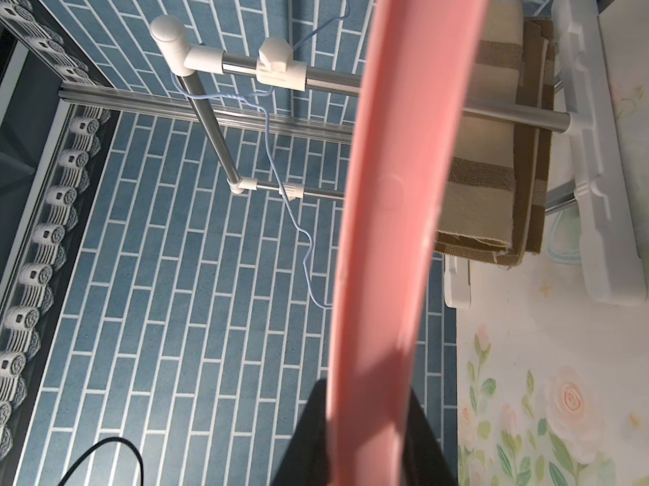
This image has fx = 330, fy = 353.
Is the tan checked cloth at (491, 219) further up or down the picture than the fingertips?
up

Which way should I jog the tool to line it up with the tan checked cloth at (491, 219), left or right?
right

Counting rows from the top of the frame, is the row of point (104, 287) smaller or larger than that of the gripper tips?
smaller

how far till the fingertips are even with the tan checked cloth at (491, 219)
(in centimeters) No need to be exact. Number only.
26

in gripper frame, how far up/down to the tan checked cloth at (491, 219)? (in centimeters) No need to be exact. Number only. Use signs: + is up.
-9

